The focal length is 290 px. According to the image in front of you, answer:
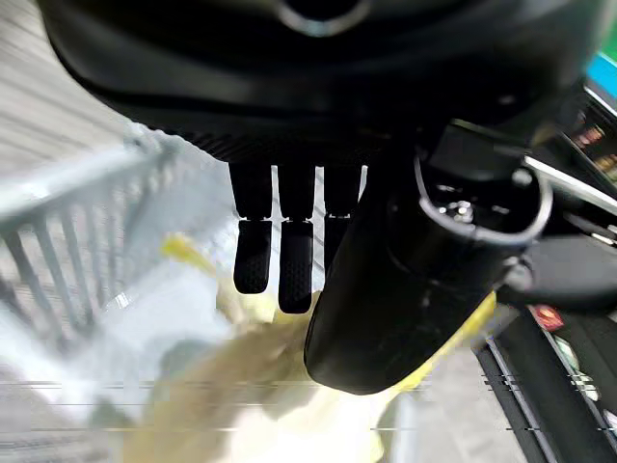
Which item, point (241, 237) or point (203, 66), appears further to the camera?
point (241, 237)

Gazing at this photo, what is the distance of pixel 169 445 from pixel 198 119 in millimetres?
135

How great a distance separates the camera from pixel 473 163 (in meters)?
0.055

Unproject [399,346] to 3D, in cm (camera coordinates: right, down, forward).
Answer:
(1.9, 2.5, 7.2)

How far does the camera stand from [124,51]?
4.8cm

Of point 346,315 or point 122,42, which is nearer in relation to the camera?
point 122,42

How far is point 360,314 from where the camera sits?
0.071 meters

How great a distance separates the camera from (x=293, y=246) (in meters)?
0.143

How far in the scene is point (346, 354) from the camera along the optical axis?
8.3 cm

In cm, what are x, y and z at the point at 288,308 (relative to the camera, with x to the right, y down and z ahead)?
(-1.6, 3.0, 14.0)

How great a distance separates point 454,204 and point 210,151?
6.2cm

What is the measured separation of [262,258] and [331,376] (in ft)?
0.231

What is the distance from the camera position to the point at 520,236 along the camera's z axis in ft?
0.163

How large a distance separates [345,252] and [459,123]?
0.112ft

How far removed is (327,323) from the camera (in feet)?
0.267

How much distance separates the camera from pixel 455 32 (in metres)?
0.046

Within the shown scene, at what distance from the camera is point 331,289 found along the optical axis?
3.01 inches

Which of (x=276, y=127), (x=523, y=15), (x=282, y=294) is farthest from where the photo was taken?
(x=282, y=294)

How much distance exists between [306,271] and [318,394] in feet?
0.204

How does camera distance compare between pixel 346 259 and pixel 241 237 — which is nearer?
pixel 346 259

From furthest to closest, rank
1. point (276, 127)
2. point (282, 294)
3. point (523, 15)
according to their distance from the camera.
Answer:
point (282, 294) > point (276, 127) > point (523, 15)

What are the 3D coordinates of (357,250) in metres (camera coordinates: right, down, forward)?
(0.008, 0.001, 0.063)
